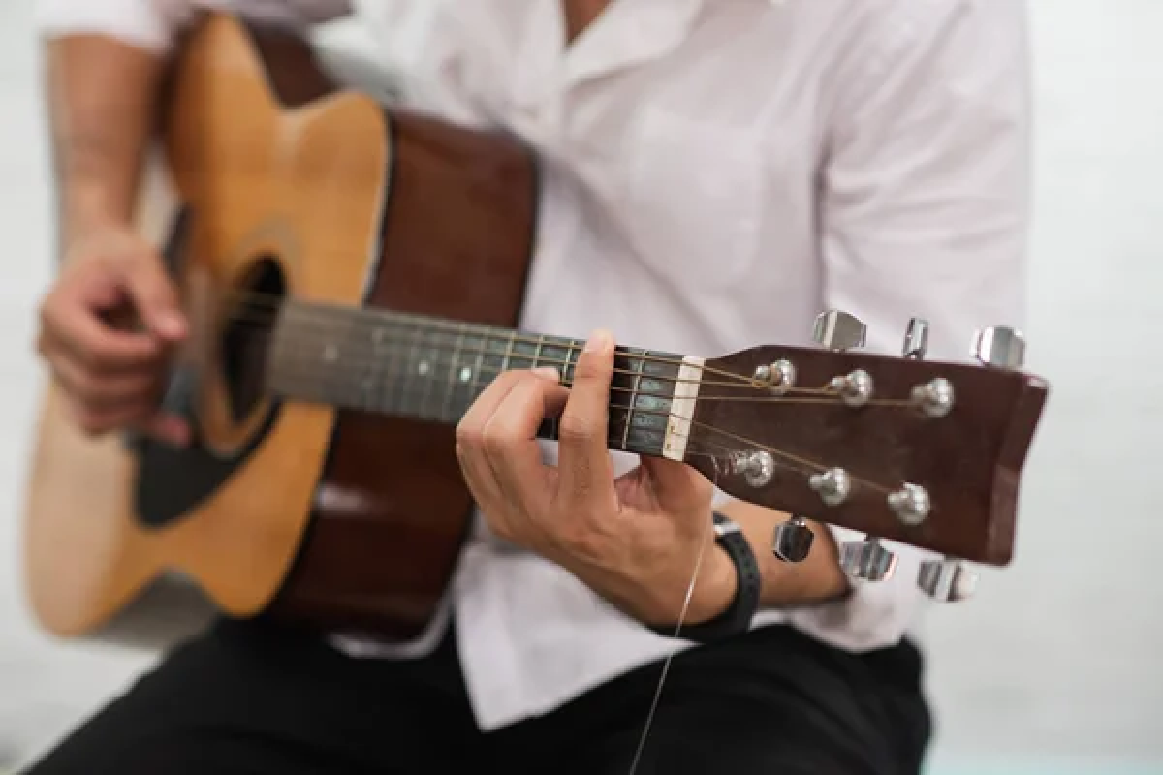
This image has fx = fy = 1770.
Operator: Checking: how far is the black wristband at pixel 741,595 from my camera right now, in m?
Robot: 1.17 m.
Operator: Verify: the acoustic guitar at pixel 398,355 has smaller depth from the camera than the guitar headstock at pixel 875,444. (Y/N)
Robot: N.
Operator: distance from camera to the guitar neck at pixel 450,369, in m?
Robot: 1.24 m.
